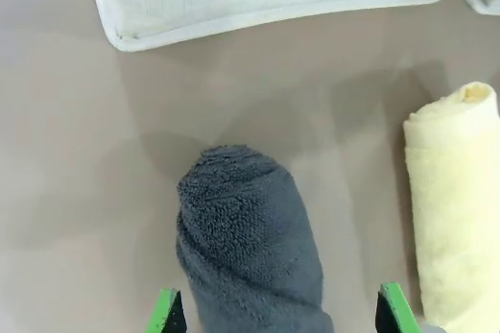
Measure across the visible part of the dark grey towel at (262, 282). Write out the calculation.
Real size ≈ 7.3 cm
Edges: (196, 301), (320, 266)
Apparent size = √((320 − 196)² + (301 − 266)²) = 129 px
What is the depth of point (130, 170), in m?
0.211
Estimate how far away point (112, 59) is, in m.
0.194
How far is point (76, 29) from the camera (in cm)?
18.2
